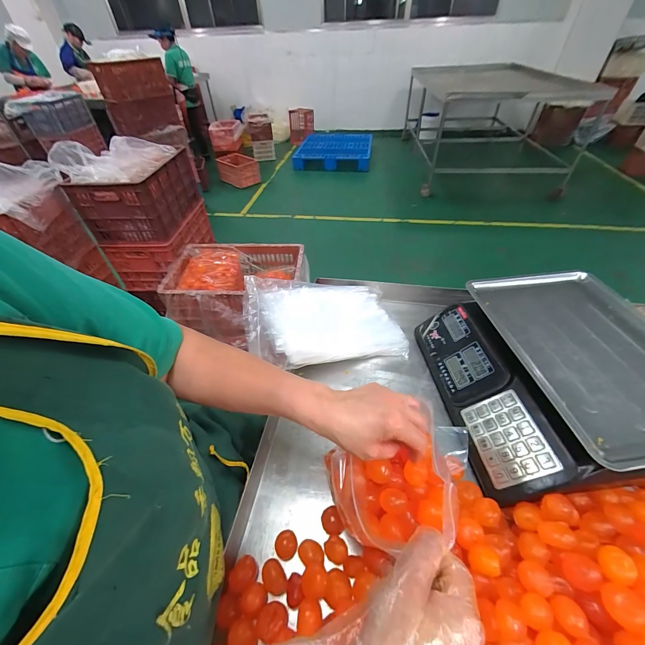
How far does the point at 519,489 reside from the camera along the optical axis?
376 millimetres

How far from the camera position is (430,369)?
542mm

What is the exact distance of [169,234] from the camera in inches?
45.59

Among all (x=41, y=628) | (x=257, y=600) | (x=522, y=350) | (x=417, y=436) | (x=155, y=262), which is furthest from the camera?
(x=155, y=262)

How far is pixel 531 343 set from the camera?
1.461ft

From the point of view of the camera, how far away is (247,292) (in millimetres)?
536

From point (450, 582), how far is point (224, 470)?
0.284 meters

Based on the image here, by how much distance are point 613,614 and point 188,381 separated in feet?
1.610

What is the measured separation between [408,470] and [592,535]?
8.91 inches

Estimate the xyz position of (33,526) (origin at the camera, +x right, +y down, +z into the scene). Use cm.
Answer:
(-15.3, 10.8, 15.4)

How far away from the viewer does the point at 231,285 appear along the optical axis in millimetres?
1069

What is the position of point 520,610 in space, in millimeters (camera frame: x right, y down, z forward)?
(195, 284, 287)

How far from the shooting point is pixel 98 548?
0.151 metres

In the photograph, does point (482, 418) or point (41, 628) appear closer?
point (41, 628)

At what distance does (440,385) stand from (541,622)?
0.963 feet

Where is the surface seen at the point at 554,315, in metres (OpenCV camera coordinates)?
(0.383, -0.011, 0.481)

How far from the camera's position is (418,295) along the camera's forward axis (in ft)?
2.242

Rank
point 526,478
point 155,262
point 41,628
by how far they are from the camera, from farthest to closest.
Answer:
point 155,262, point 526,478, point 41,628

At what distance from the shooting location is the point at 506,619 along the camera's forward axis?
285mm

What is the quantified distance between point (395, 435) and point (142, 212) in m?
1.170

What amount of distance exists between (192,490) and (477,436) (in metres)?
0.397

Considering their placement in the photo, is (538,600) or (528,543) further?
(528,543)

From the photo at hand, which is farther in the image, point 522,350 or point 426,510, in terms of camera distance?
point 522,350
